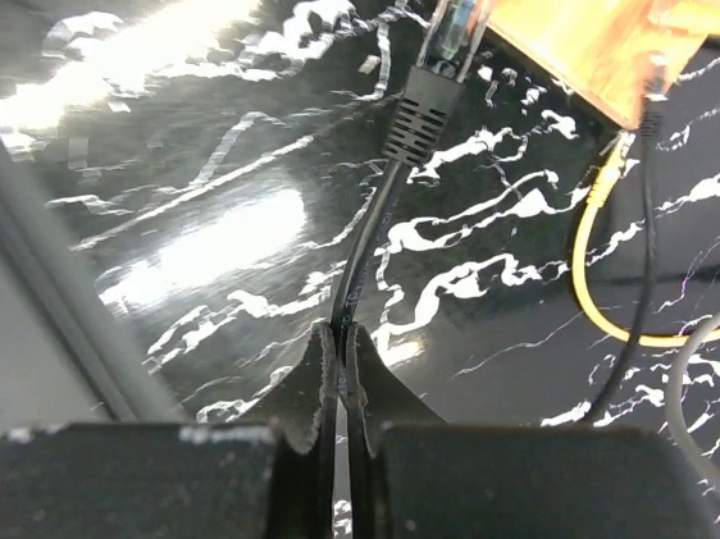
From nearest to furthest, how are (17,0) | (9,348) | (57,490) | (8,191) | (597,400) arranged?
(57,490), (17,0), (8,191), (9,348), (597,400)

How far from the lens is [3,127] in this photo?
10.76 inches

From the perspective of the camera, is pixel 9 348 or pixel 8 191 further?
pixel 9 348

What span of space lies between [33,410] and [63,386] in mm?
26

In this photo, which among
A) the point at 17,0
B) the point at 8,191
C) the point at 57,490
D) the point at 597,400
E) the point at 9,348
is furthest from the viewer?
the point at 597,400

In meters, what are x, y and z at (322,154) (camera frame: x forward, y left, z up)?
(0.286, 0.022, 0.066)

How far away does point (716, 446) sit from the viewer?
0.347 meters

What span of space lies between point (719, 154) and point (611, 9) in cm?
11.1

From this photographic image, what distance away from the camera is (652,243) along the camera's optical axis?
0.309m

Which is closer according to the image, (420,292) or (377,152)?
(377,152)

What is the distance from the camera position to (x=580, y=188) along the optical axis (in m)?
0.299

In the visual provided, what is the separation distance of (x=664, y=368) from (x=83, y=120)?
38.7cm

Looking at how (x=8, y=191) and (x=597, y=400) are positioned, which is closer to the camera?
(x=8, y=191)

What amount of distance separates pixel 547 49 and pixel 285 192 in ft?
0.534

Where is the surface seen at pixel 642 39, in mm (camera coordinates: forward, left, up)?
(268, -151, 123)

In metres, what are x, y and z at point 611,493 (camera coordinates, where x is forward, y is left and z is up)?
(0.032, -0.016, -0.014)

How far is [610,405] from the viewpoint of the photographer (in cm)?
33.5

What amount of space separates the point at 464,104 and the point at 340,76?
0.072 metres

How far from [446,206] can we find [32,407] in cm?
28.8

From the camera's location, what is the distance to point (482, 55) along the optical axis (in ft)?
0.911

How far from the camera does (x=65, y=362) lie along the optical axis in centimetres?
30.8

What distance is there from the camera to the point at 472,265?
30.7cm

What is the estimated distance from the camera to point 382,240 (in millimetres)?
300
